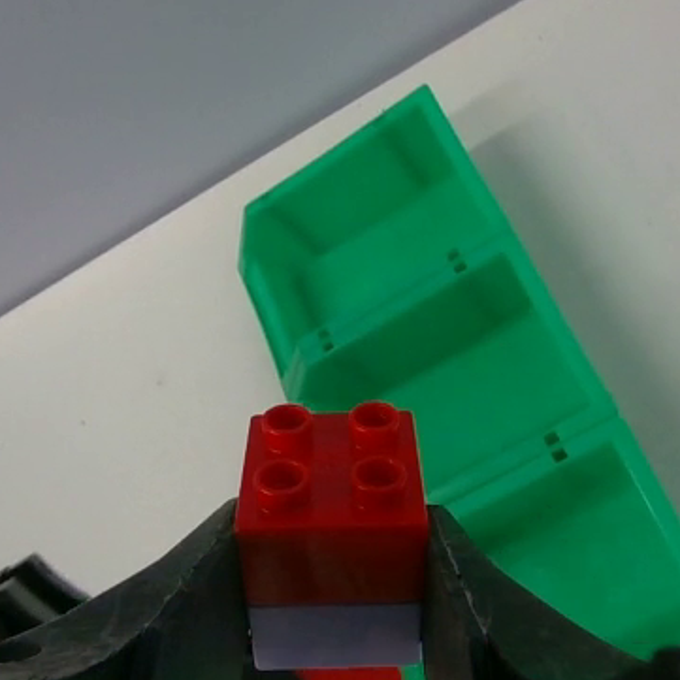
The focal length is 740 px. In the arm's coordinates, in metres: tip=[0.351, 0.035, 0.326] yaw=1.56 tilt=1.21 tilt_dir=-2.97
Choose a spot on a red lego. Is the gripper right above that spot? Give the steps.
Red lego: at (334, 513)
Where the gripper would land: (337, 521)
Error right in the image ≈ 0.011 m
Error up in the image ≈ -0.003 m
Image right, in the arm's axes = (cos(yaw), sin(yaw)) = (cos(1.56), sin(1.56)) = (0.011, 1.000)
Image up, in the arm's axes = (-sin(yaw), cos(yaw)) = (-1.000, 0.011)
Move = error right × image right + error up × image up = 0.011 × (0.011, 1.000) + (-0.003) × (-1.000, 0.011) = (0.003, 0.011) m
Target = tip + move = (0.351, 0.035) + (0.003, 0.011) = (0.354, 0.046) m
Length of the move = √(0.003² + 0.011²) = 0.011 m
Lined up (within 0.02 m)? 0.011 < 0.02, so yes
